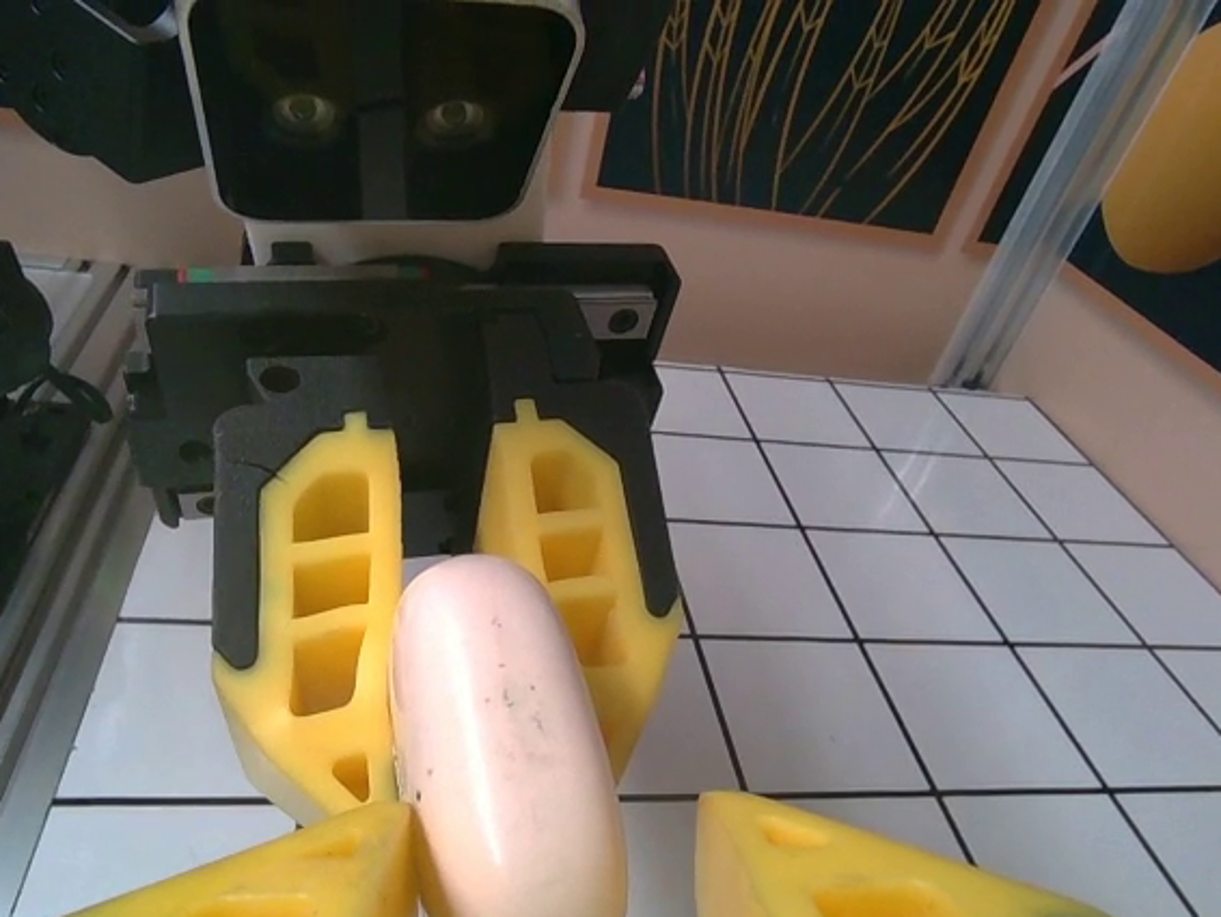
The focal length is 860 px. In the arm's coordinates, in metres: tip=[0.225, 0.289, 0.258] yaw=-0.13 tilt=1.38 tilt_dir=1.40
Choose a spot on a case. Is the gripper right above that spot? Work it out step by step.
Case: pixel (499, 736)
Going straight down, the gripper lands at: (559, 841)
Error right in the image ≈ -0.009 m
Error up in the image ≈ 0.004 m
Image right, in the arm's axes = (cos(yaw), sin(yaw)) = (cos(-0.13), sin(-0.13)) = (0.992, -0.130)
Image up, in the arm's axes = (-sin(yaw), cos(yaw)) = (0.130, 0.992)
Move = error right * image right + error up * image up = -0.009 * (0.992, -0.130) + 0.004 * (0.130, 0.992) = (-0.008, 0.005) m
New position = tip + move = (0.225, 0.289) + (-0.008, 0.005) = (0.217, 0.294) m
Distance to move = sqrt((-0.008)^2 + 0.005^2) = 0.009 m
Lined up (within 0.02 m)? 0.009 < 0.02, so yes
